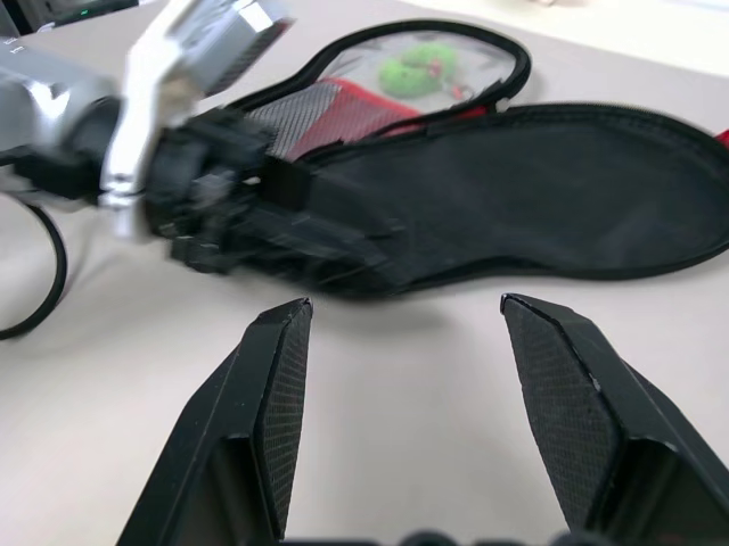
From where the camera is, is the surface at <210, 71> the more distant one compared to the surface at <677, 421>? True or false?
true

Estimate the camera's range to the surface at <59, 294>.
24.8 centimeters

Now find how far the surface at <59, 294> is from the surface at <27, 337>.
2.8 centimeters

